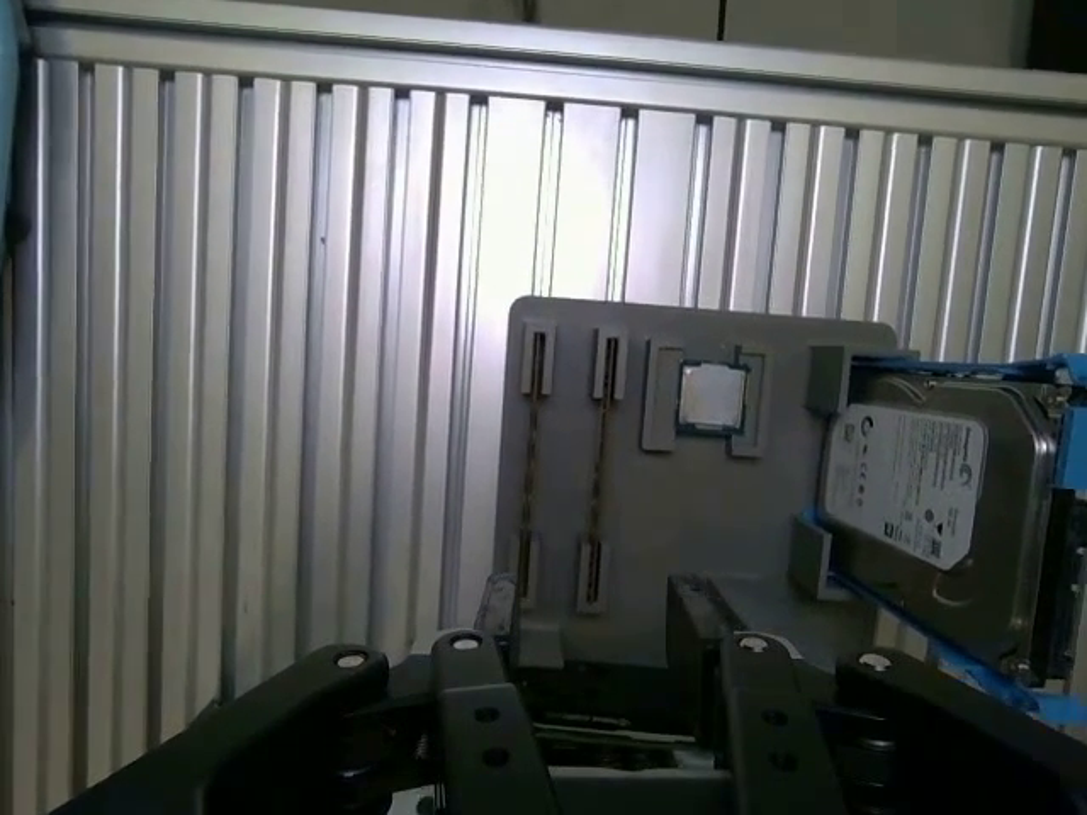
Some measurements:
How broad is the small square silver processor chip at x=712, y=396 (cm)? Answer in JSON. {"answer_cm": 3.2}
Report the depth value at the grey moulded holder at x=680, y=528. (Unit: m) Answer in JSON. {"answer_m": 0.357}
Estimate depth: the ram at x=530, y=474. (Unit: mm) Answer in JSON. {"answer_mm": 349}
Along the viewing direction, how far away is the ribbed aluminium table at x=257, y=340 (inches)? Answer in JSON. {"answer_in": 13.7}
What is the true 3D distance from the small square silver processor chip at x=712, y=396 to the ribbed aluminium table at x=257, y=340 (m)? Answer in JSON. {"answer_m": 0.237}
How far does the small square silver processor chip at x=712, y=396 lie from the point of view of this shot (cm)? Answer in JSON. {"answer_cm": 34.0}
